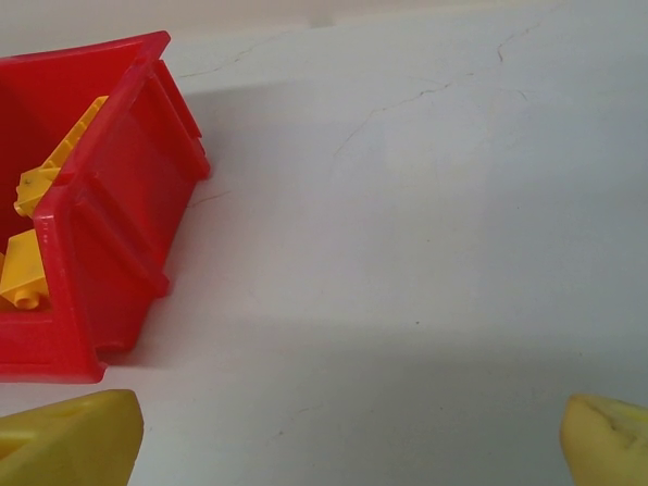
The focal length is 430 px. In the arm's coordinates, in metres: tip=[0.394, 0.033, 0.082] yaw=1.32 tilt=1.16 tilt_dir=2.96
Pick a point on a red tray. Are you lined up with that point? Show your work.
Red tray: at (107, 217)
Spot straight below the gripper: (383, 484)
Error right in the picture: about -0.102 m
Error up in the picture: about 0.089 m
Picture right, in the arm's axes = (cos(yaw), sin(yaw)) = (cos(1.32), sin(1.32)) = (0.248, 0.969)
Picture up, in the arm's axes = (-sin(yaw), cos(yaw)) = (-0.969, 0.248)
Move = error right * picture right + error up * picture up = -0.102 * (0.248, 0.969) + 0.089 * (-0.969, 0.248) = (-0.112, -0.077) m
Target = tip + move = (0.394, 0.033) + (-0.112, -0.077) = (0.282, -0.044) m
Distance to move = sqrt((-0.112)^2 + (-0.077)^2) = 0.136 m
Lined up (within 0.02 m)? 0.136 >= 0.02, so no
